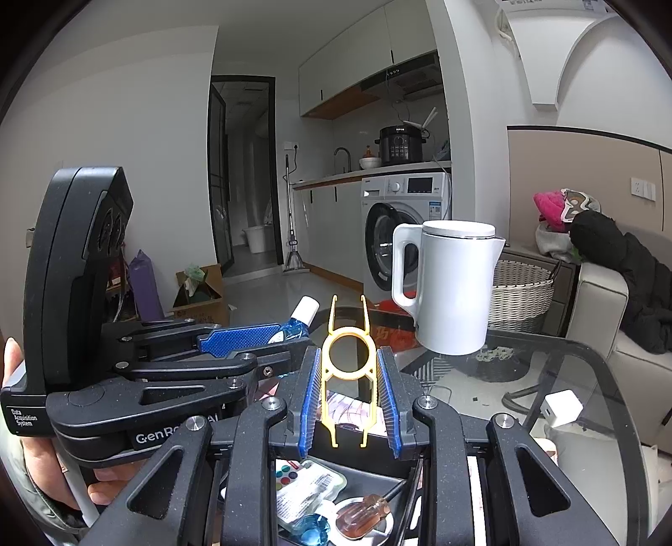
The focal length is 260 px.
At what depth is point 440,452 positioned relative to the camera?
0.056m

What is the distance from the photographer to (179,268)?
1495 millimetres

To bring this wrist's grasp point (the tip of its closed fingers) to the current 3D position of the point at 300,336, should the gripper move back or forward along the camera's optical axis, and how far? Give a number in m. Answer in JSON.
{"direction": "forward", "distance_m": 0.034}

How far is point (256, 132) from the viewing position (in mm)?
3041

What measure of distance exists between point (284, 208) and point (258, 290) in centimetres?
90.7

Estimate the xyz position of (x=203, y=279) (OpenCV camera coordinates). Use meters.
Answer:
(-0.872, -0.069, 1.387)

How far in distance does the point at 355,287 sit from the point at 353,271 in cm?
12.3

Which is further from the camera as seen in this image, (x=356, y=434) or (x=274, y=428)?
(x=356, y=434)

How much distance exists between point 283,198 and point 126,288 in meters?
1.744

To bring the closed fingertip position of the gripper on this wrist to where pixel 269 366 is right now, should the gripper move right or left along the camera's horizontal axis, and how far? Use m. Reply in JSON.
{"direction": "left", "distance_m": 0.042}

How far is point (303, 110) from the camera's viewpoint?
217.6cm

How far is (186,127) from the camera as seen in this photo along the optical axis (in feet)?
4.071

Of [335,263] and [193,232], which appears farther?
[335,263]

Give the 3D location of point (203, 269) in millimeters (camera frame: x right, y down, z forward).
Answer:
(-938, -145, 1478)

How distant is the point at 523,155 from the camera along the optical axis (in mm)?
1114

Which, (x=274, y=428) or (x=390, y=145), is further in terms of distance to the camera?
(x=390, y=145)

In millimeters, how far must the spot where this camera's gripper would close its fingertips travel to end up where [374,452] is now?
137

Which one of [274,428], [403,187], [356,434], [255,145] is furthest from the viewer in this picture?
[255,145]

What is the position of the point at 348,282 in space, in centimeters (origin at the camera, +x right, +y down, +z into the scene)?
(0.6, -7.5, 208.9)

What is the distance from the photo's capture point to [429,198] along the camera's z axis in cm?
115.2

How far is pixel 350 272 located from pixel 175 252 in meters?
1.334

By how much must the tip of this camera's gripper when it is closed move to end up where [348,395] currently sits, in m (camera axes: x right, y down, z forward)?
(0.000, 0.116, 0.226)

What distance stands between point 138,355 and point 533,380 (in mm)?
490

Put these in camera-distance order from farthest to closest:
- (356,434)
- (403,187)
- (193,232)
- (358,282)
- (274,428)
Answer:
(358,282)
(193,232)
(403,187)
(356,434)
(274,428)

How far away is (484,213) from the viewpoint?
3.551ft

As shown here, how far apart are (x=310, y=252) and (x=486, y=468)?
2504 millimetres

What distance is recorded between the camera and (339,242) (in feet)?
6.721
